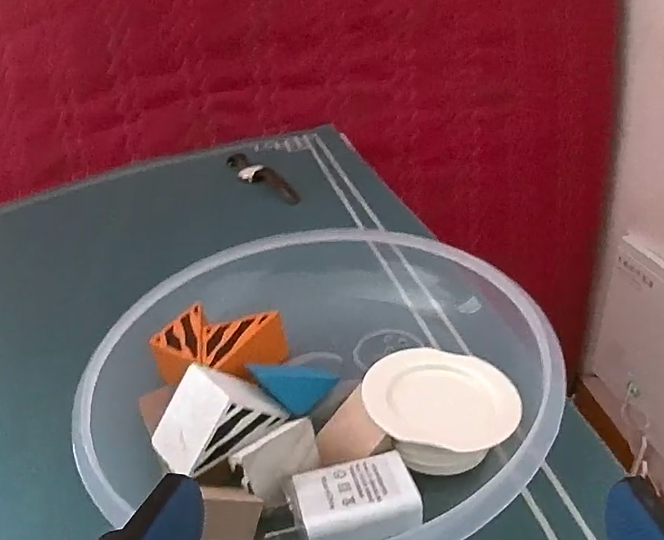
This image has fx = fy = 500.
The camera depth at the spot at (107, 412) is 21 centimeters.
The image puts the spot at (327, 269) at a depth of 31 centimeters.
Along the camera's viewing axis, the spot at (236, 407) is 18 centimeters out.
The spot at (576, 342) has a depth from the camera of 96 centimeters.
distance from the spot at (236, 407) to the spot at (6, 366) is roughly 22 centimeters
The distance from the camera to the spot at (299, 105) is 69 centimeters.
